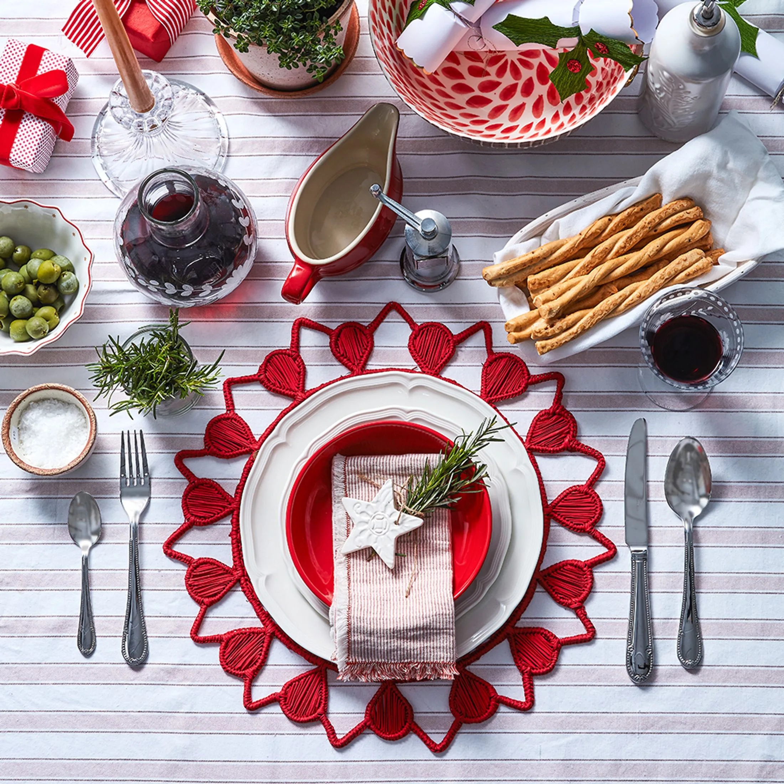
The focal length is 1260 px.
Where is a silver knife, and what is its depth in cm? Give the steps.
Pixel: (638, 558)
Edges: (636, 422), (640, 683)
Span in pixels = sqrt((640 - 636)^2 + (683 - 422)^2) = 261 px
True span ≈ 23.2 cm
Depth = focal length * true span / span in pixels = 1260 * 23.2 / 261 = 112.0 cm
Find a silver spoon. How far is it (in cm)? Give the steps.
Pixel: (687, 509)
Edges: (687, 438), (689, 669)
Span in pixels = sqrt((689 - 687)^2 + (669 - 438)^2) = 231 px
True span ≈ 20.6 cm
Depth = focal length * true span / span in pixels = 1260 * 20.6 / 231 = 112.4 cm
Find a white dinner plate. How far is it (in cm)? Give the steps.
Pixel: (345, 412)
Edges: (241, 509), (538, 488)
Span in pixels = sqrt((538 - 241)^2 + (509 - 488)^2) = 298 px
True span ≈ 26.5 cm
Depth = focal length * true span / span in pixels = 1260 * 26.5 / 298 = 112.0 cm
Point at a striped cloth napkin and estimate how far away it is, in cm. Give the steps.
Pixel: (397, 594)
Edges: (376, 456), (403, 679)
Span in pixels = sqrt((403 - 376)^2 + (679 - 456)^2) = 225 px
True span ≈ 19.2 cm
Depth = focal length * true span / span in pixels = 1260 * 19.2 / 225 = 107.5 cm
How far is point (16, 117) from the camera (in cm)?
115.9
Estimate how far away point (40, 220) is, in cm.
114.8
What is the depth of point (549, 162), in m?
1.169
